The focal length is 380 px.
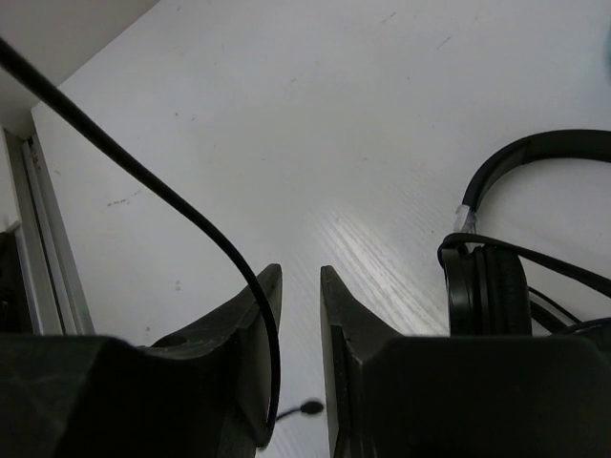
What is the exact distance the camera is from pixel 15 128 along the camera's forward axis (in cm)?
50.0

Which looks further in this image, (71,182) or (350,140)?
(71,182)

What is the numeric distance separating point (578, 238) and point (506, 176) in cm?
5.6

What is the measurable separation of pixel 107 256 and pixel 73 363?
0.347 meters

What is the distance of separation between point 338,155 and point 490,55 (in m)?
0.140

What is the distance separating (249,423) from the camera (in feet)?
0.353

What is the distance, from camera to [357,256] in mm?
258

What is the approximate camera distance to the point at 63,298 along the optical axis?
1.144 ft

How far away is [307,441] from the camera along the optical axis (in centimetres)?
22.1

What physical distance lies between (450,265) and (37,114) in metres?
0.553

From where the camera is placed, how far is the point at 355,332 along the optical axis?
83mm

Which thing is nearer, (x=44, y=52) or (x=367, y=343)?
(x=367, y=343)

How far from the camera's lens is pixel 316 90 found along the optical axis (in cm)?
33.5

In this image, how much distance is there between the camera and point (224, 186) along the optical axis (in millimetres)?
326

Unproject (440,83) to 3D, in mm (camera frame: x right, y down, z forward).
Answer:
(99, -112, 293)

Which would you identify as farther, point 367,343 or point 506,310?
point 506,310

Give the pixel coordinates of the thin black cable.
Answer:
[191, 214]

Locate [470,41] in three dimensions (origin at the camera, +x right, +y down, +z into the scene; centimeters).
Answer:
(12.6, -14.9, 29.9)
